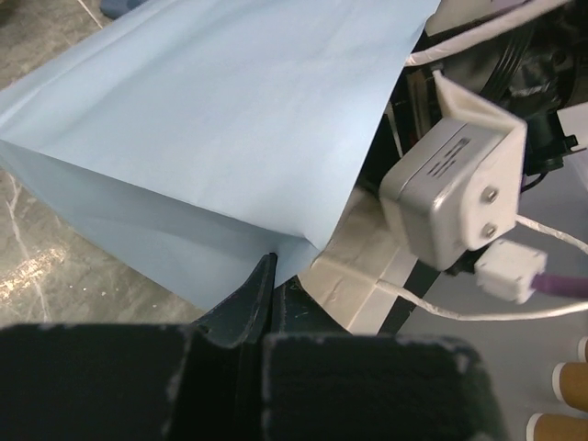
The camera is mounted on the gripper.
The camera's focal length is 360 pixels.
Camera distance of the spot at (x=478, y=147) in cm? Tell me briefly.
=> The spot at (x=478, y=147) has a depth from the camera of 11.4 cm.
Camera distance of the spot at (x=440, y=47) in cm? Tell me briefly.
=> The spot at (x=440, y=47) has a depth from the camera of 14.9 cm.
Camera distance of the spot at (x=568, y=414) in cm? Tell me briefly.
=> The spot at (x=568, y=414) has a depth from the camera of 53.2 cm.
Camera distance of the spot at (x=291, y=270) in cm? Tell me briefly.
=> The spot at (x=291, y=270) has a depth from the camera of 12.4 cm.
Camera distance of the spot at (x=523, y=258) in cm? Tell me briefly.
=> The spot at (x=523, y=258) has a depth from the camera of 12.9 cm.
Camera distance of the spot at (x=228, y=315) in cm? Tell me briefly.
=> The spot at (x=228, y=315) has a depth from the camera of 8.5 cm.
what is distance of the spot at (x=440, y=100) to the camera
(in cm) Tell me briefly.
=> The depth of the spot at (x=440, y=100) is 14.2 cm.
